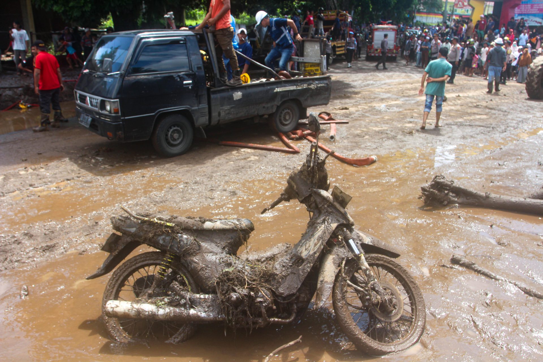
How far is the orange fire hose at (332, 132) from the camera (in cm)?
850.8
